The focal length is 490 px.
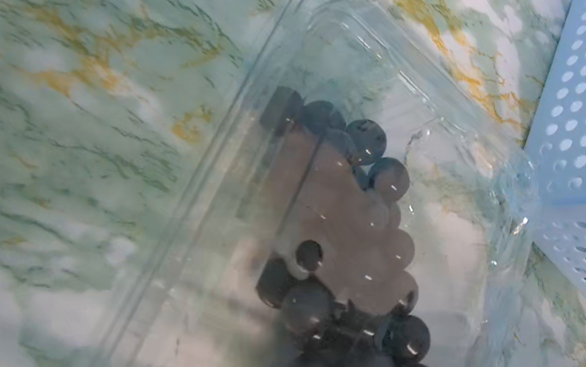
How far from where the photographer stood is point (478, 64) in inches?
11.72

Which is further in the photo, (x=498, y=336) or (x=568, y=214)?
(x=498, y=336)

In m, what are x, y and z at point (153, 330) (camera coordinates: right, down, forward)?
(-0.045, 0.049, 0.198)

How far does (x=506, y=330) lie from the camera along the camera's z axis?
29.3 cm

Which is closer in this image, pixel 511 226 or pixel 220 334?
pixel 220 334

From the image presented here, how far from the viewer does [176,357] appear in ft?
0.656

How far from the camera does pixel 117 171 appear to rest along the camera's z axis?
0.649 ft

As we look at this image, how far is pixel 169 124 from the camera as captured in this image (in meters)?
0.207

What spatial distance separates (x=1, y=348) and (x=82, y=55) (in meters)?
0.088

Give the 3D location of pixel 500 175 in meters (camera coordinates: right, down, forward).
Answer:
(0.132, -0.006, 0.297)

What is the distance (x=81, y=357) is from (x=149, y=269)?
32mm

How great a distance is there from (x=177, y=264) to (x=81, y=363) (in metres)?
0.040

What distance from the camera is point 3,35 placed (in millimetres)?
188

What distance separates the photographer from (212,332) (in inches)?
8.15

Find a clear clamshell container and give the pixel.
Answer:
(160, 289)

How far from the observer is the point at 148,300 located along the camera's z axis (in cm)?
19.8

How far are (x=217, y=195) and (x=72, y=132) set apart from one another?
1.92 inches

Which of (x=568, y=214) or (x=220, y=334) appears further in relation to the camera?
(x=568, y=214)
